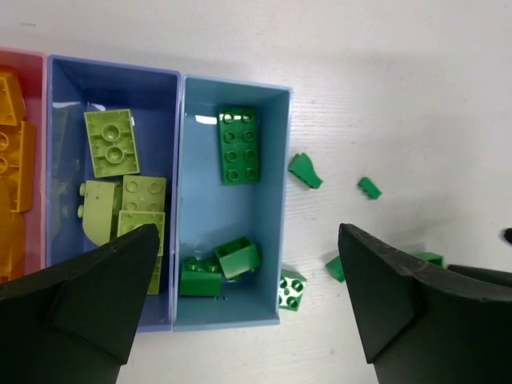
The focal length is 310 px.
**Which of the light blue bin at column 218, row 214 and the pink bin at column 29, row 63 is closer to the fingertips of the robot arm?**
The light blue bin.

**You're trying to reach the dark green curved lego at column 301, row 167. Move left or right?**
Right.

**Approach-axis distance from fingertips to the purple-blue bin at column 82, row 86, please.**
12.5 cm.

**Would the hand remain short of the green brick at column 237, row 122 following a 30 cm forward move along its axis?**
No.

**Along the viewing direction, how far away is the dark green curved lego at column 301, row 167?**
28.0 cm.

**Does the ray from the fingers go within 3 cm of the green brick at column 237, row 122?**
No.

